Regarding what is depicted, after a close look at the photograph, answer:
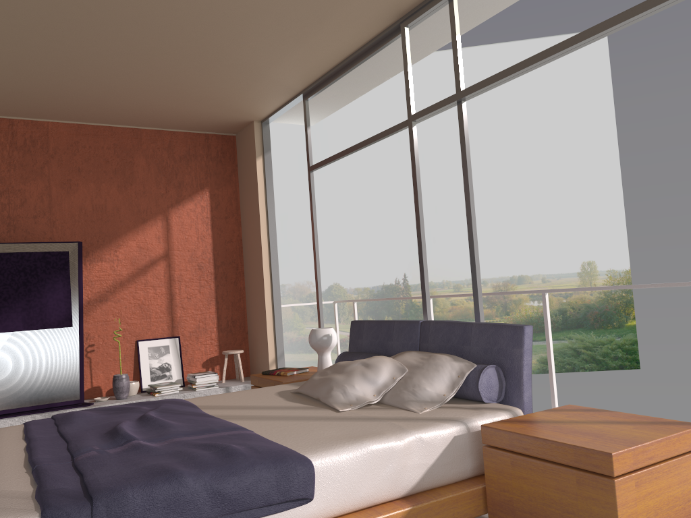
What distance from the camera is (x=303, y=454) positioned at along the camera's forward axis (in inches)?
89.4

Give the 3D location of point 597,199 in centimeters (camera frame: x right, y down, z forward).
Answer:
(936, -219, 2223)

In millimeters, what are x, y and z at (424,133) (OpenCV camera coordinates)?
(3069, -4886, 23360)

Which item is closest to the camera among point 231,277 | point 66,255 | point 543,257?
point 66,255

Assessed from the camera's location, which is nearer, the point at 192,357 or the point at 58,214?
the point at 58,214

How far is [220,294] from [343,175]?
56.9 feet

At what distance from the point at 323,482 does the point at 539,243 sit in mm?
21589

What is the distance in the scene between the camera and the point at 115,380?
591 cm

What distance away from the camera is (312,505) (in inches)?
86.8

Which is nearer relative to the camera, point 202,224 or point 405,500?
point 405,500

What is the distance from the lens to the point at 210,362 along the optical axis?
22.3 ft

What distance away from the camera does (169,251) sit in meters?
6.66

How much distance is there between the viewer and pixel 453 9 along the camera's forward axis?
4.00m

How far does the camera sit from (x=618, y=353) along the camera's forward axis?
21.9m

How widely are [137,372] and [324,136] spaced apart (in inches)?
736

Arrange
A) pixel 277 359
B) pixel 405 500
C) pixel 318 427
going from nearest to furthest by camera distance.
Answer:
1. pixel 405 500
2. pixel 318 427
3. pixel 277 359

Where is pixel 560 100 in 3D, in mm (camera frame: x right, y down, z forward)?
(8116, -6001, 22598)

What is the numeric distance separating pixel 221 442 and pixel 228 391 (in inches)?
156

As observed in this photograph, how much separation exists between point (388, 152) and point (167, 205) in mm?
17605

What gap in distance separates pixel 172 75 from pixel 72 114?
1.53 meters

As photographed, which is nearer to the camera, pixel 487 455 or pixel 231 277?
pixel 487 455

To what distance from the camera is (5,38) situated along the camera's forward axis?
4.29 m

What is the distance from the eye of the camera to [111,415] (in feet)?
10.5
